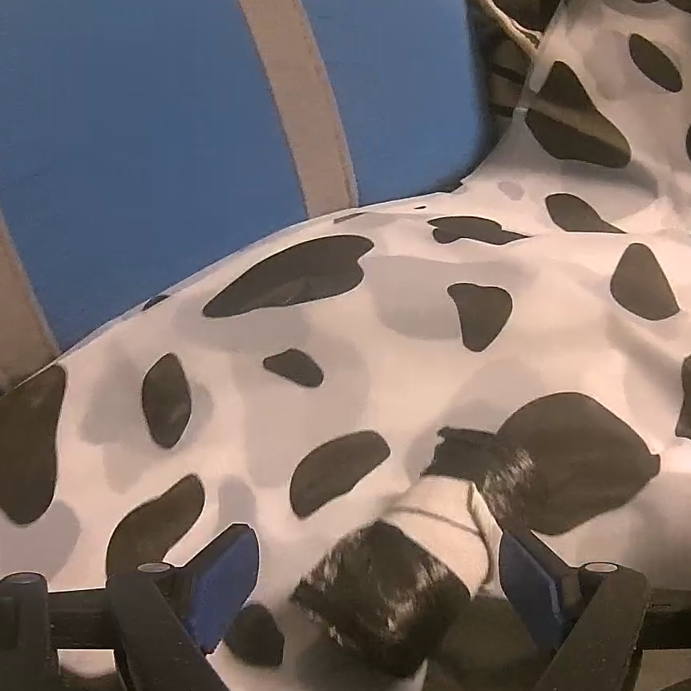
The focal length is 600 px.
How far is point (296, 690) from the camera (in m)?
0.180
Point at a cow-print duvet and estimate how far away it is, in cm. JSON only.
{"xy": [649, 295], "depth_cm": 29.8}
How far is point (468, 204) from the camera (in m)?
0.416
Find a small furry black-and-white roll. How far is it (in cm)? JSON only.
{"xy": [391, 588], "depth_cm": 17.4}
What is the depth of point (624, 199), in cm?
39.1
